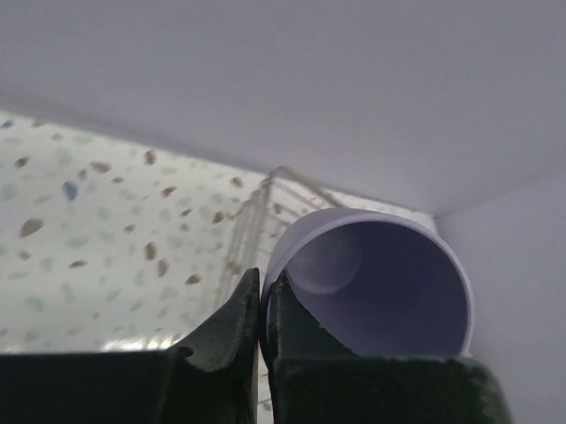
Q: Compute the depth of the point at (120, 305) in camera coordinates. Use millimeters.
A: 376mm
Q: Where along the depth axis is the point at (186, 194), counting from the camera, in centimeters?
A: 47.2cm
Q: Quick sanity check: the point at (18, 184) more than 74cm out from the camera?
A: No
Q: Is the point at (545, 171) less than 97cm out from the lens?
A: Yes
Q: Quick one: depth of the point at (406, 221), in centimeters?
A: 12.8cm
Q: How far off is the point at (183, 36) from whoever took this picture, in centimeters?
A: 32.6cm
